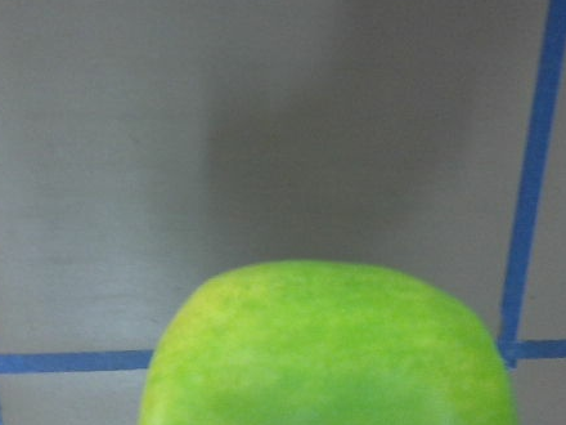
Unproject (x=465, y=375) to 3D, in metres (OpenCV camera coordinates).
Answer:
(0.042, 0.038, 0.139)

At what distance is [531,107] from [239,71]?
11.8cm

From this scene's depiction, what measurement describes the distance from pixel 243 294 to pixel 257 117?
91 millimetres

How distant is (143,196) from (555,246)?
17.9cm

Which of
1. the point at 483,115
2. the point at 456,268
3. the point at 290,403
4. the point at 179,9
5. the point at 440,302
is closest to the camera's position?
the point at 290,403

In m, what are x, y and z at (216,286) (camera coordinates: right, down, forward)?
(-0.020, 0.022, 0.179)

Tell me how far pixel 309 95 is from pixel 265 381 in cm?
12.6

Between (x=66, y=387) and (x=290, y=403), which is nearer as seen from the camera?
(x=290, y=403)

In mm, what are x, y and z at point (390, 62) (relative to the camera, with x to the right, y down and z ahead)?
(42, -58, 232)

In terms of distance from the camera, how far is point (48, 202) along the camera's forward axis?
0.791 ft

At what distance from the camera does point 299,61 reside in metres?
0.230

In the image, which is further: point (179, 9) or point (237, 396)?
point (179, 9)

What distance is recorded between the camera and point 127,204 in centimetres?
24.3

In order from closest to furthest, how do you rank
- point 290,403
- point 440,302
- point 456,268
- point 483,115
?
point 290,403 < point 440,302 < point 483,115 < point 456,268

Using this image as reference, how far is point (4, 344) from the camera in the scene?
10.23 inches

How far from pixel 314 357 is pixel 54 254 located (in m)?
0.145

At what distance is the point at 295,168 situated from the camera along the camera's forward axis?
0.243 meters

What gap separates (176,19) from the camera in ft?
0.729

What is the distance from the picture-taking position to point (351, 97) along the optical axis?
0.236m

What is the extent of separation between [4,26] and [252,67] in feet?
0.304

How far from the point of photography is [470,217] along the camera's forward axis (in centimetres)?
25.5

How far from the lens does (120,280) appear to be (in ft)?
0.833

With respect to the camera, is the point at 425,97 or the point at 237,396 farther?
the point at 425,97
